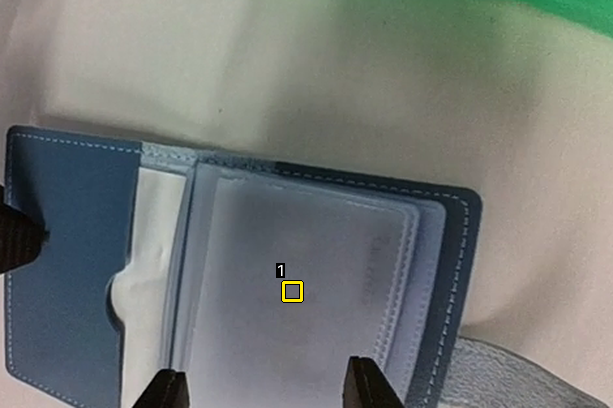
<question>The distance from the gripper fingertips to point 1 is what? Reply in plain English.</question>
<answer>That's about 3.1 centimetres.</answer>
